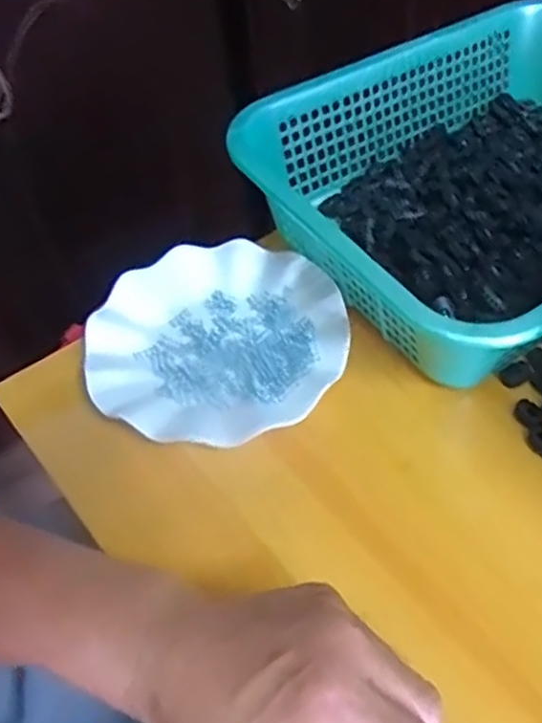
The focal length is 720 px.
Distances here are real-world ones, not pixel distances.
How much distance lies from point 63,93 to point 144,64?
3.74 inches

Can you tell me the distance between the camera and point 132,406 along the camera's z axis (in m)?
0.49

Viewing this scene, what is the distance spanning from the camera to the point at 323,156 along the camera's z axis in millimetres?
611

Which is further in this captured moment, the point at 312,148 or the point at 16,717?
the point at 312,148

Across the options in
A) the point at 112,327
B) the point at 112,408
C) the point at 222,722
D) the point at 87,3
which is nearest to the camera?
the point at 222,722

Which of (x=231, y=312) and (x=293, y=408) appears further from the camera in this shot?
(x=231, y=312)

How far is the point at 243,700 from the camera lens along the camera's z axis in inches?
10.84

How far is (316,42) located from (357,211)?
0.39 m

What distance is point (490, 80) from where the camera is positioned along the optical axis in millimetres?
669

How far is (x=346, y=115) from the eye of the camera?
1.979ft

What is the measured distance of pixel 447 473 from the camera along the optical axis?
0.46 meters

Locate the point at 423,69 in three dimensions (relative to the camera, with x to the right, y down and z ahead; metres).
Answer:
(0.137, -0.261, 0.623)

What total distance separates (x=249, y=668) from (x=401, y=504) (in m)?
0.20

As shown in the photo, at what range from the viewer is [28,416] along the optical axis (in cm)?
53.4

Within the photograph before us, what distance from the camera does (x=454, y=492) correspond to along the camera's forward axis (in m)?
0.46

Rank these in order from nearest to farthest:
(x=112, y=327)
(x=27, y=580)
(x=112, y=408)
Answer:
1. (x=27, y=580)
2. (x=112, y=408)
3. (x=112, y=327)

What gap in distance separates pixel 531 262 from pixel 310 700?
362mm

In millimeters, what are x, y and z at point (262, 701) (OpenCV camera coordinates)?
(-2, 128, 274)

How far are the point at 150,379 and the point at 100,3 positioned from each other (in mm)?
427

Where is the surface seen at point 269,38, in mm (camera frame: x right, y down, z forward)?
(-1, -379, 839)

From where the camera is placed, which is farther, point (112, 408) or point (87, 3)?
point (87, 3)

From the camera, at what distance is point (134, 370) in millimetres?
519

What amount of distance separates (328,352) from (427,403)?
0.257 ft
